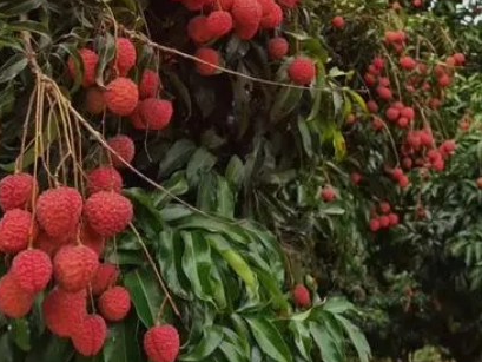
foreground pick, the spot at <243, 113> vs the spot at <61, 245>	the spot at <61, 245>
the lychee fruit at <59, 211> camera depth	101 centimeters
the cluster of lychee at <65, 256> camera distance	102 centimeters
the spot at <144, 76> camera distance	132 centimeters
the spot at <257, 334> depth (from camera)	132 centimeters
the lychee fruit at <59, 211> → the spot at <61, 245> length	3 centimeters
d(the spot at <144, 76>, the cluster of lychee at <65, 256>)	33 centimeters
